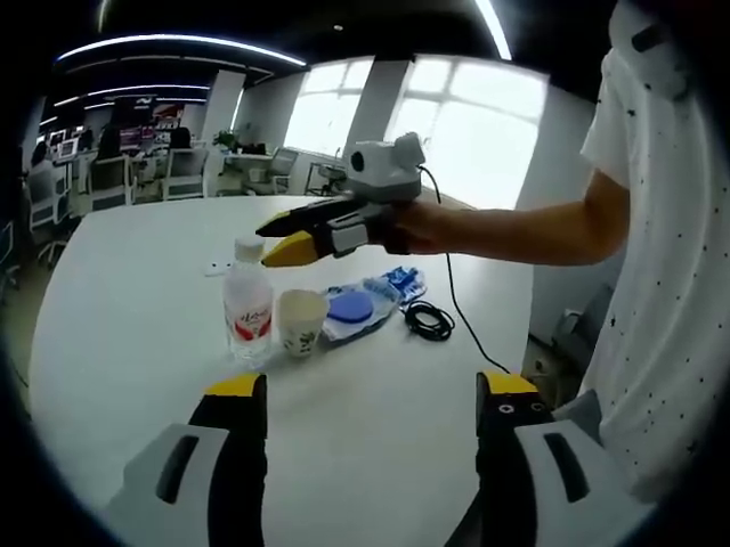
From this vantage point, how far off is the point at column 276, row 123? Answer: 406.3 cm
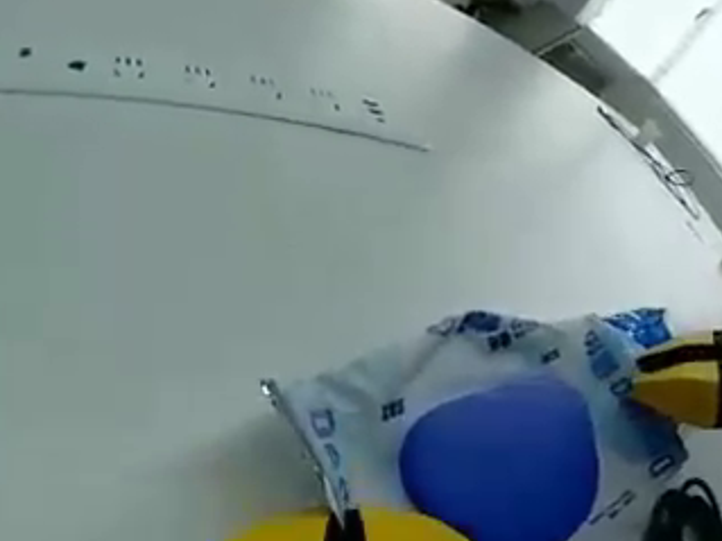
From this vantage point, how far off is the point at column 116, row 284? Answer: 14.5 cm
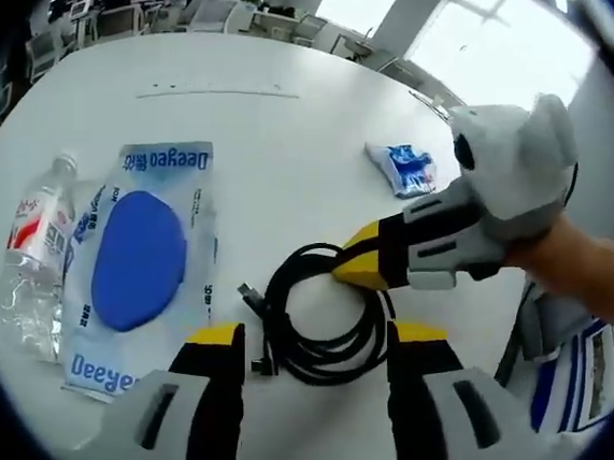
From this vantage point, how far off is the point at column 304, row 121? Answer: 32.4 cm
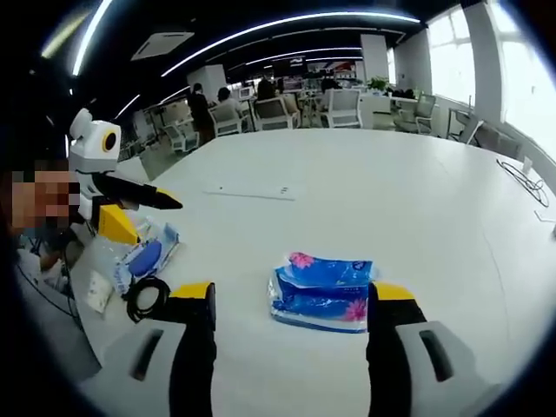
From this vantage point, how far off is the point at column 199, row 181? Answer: 59.1 cm
